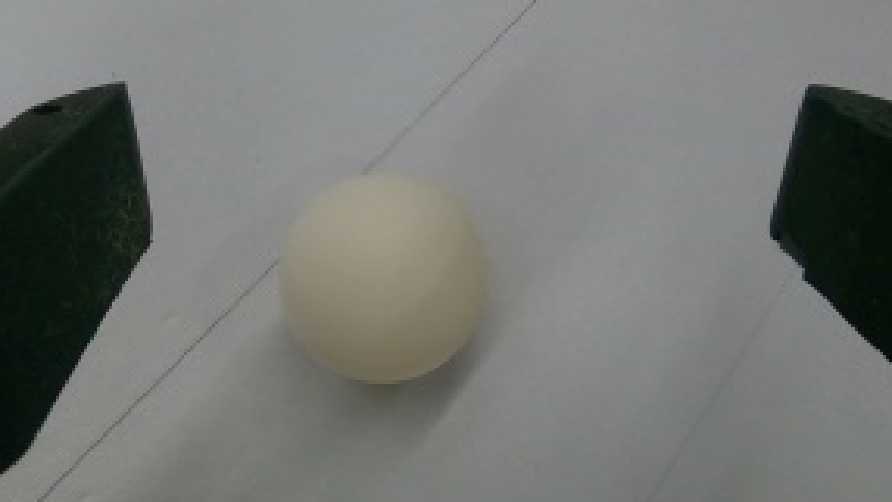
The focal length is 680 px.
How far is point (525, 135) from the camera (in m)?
0.167
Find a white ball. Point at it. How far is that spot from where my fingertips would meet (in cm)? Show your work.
Where the fingertips would meet: at (446, 142), depth ~ 10.8 cm
White ball: at (382, 269), depth ~ 11.7 cm
Forward = object depth - fingertip depth = 11.7 - 10.8 = 0.9 cm
Right of the fingertips ~ -1.1 cm
Down from the fingertips ~ 2.2 cm
Straight-line distance = sqrt(forward**2 + right**2 + down**2) = sqrt(0.9**2 + (-1.1)**2 + 2.2**2) = 2.6 cm
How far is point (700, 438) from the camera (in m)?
0.141
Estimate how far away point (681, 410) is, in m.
0.143
